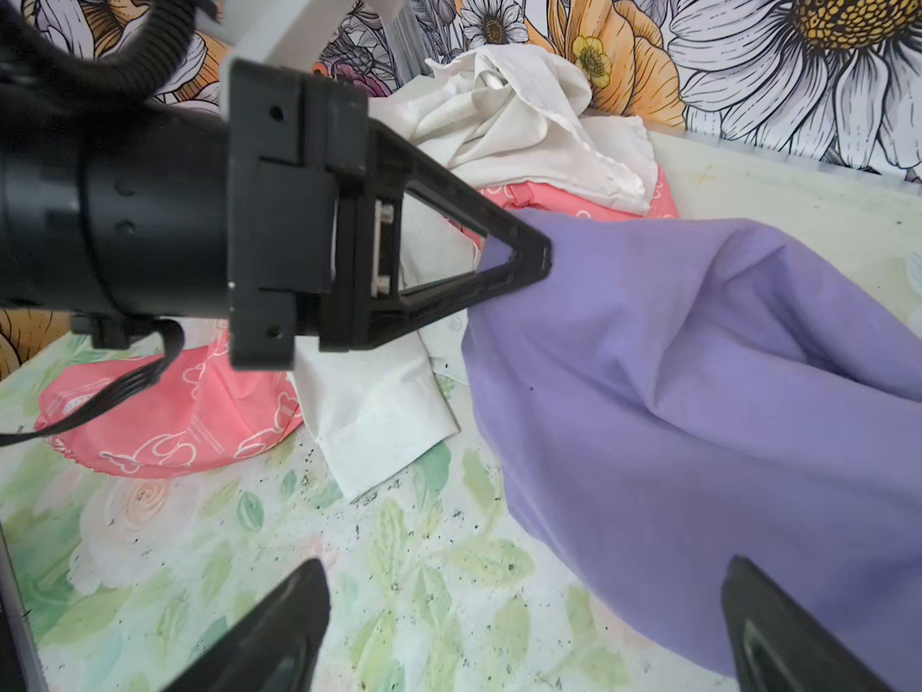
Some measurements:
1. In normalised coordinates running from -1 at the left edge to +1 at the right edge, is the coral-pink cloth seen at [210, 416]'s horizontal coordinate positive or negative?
negative
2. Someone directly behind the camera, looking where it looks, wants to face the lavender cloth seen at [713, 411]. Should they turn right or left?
right
